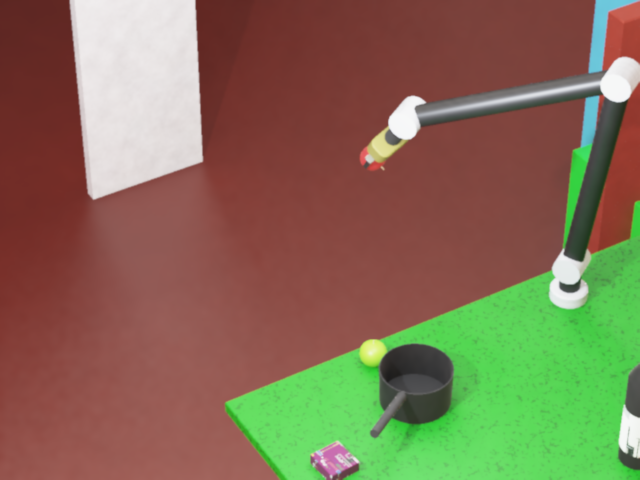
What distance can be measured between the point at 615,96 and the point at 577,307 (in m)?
0.634

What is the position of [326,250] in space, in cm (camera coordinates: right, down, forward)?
(2.0, 3.3, 615.4)

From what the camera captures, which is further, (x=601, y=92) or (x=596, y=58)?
(x=596, y=58)

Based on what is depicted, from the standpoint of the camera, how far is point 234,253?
6143 mm

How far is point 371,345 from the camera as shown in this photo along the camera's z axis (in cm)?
454.1

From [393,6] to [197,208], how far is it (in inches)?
54.16

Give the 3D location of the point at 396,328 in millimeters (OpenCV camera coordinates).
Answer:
(228, 264, 5869)

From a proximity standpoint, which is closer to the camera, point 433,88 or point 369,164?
point 369,164

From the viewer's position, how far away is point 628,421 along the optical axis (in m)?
4.242

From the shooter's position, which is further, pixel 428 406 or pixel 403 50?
pixel 403 50

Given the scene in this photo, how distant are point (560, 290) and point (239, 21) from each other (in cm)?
275.7

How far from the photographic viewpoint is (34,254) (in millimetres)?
6140

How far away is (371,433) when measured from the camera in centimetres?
423.8

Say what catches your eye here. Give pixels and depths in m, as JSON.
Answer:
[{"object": "pot", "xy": [414, 385], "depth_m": 4.515}]

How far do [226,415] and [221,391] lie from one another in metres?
0.100

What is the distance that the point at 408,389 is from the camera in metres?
4.505

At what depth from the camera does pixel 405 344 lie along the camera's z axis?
4.489 meters

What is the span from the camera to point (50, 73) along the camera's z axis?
691.7 cm
